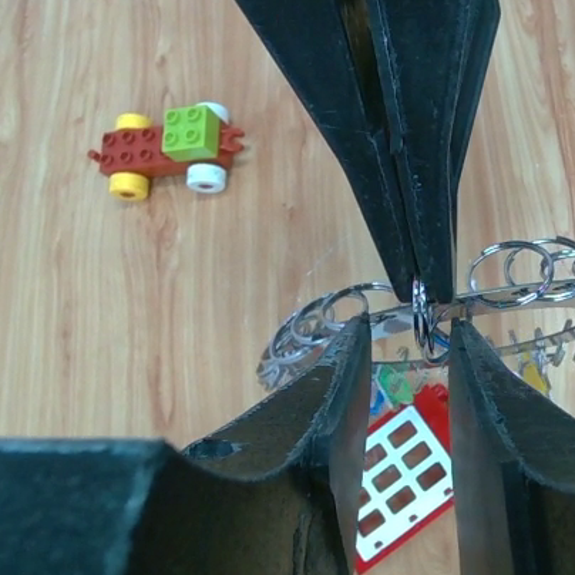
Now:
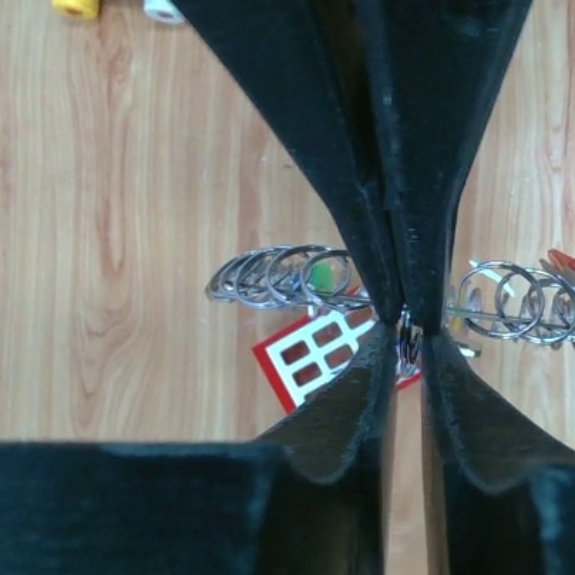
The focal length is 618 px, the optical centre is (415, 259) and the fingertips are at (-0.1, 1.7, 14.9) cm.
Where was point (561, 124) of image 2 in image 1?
[569, 230]
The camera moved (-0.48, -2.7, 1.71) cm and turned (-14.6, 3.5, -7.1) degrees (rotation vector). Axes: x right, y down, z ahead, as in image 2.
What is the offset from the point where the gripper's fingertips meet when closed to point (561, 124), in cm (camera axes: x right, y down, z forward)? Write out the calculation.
Same point in image 1: (569, 230)
Lens distortion: small
With the camera's turn undone = (569, 230) rotated by (14.6, -3.5, 7.1) degrees = (547, 87)
Parallax in y = 87 - 124 = -37 px
Pixels from centre = 87 - 259 = -172 px
Depth = (focal length * move down - pixels from centre * move ahead) / parallax = (618 * (-2.7) - (-172) * 1.71) / (-37) = (-1668.6 - (-294.12)) / (-37) = -1374.48 / (-37) = 37.1 cm
Right of the camera = (x - centre x) * depth / focal length = (561 - 415) * 37.1 / 618 = 8.8 cm
Down from the camera = (y - centre y) * depth / focal length = (124 - 259) * 37.1 / 618 = -8.1 cm
From the fingertips = (right, down, depth) - fingertips = (8.8, -8.1, 37.1) - (-0.1, 1.7, 14.9) = (8.9, -9.8, 22.2) cm
Between the fingers? no
